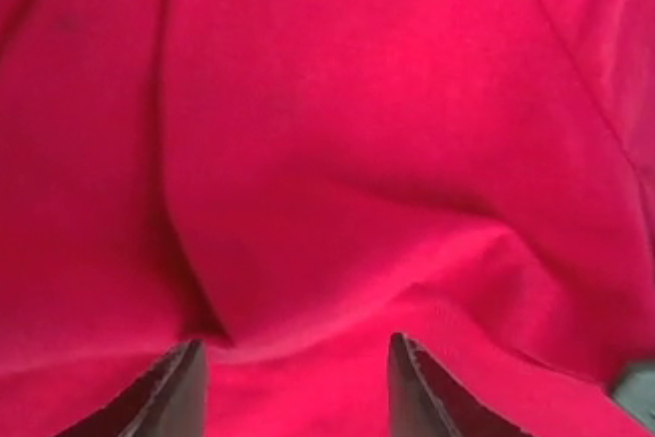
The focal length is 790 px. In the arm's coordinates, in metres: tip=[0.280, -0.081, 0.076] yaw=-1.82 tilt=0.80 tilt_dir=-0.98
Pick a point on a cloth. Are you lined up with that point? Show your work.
Cloth: at (287, 69)
Where the gripper would land, going straight down: (178, 286)
Offset right in the image ~ 0.035 m
Offset up in the image ~ 0.049 m
Image right, in the arm's axes = (cos(yaw), sin(yaw)) = (cos(-1.82), sin(-1.82)) = (-0.247, -0.969)
Image up, in the arm's axes = (-sin(yaw), cos(yaw)) = (0.969, -0.247)
Move = offset right * image right + offset up * image up = 0.035 * (-0.247, -0.969) + 0.049 * (0.969, -0.247) = (0.039, -0.046) m
Goal = tip + move = (0.280, -0.081) + (0.039, -0.046) = (0.319, -0.127) m
Distance to move = sqrt(0.039**2 + (-0.046)**2) = 0.060 m
Lined up (within 0.02 m)? 0.060 >= 0.02, so no
